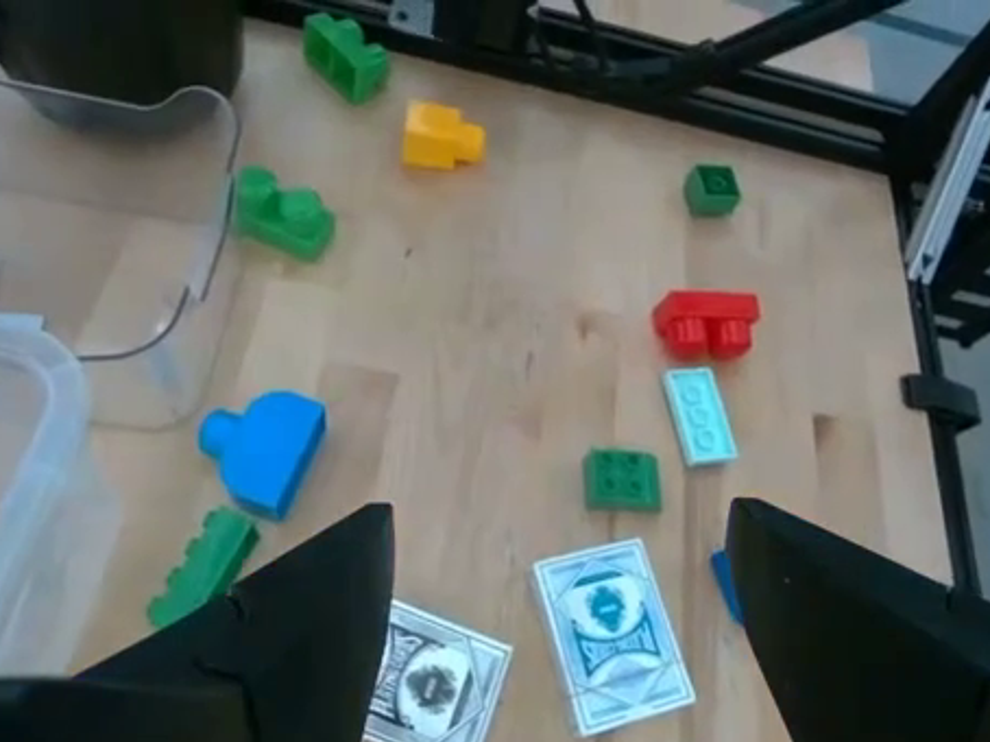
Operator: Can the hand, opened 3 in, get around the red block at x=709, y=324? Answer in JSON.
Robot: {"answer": true}
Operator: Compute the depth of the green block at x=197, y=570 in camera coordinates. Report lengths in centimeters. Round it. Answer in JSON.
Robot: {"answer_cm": 34}
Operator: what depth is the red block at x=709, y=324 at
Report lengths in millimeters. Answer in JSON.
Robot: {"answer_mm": 472}
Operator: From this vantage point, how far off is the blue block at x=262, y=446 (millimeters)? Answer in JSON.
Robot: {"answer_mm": 372}
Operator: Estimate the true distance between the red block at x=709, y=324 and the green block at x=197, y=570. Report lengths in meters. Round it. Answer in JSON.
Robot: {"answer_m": 0.34}
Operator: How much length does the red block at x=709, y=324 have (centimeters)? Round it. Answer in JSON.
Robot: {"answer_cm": 7}
